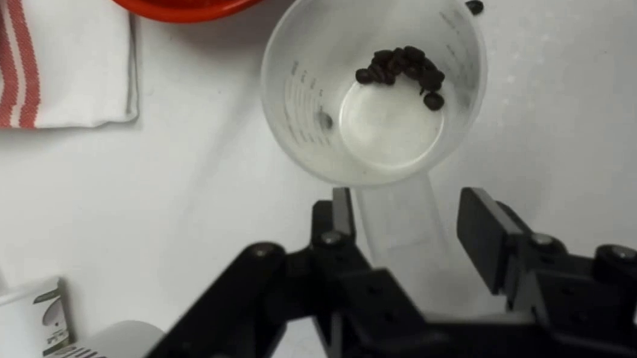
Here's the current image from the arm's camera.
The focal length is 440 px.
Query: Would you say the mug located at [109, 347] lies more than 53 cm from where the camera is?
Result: No
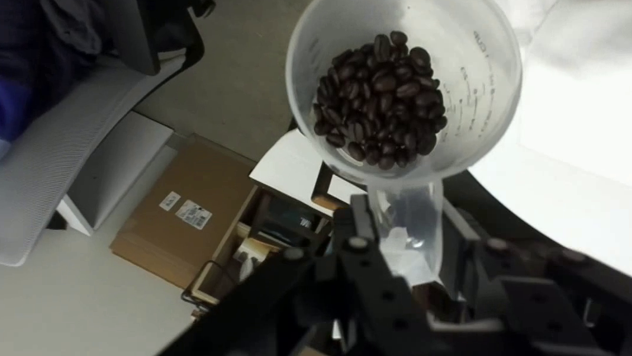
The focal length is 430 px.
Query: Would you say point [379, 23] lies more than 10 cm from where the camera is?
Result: Yes
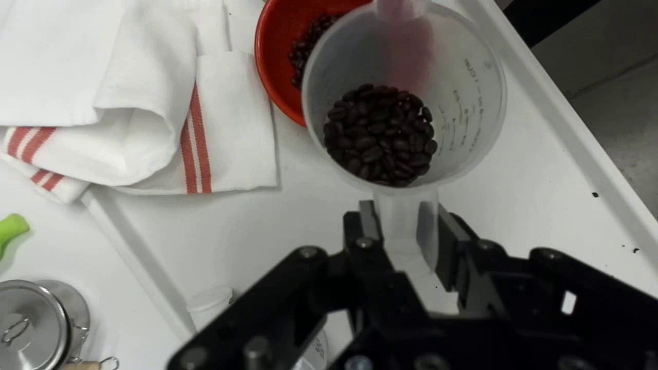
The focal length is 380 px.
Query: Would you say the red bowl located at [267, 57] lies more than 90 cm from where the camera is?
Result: No
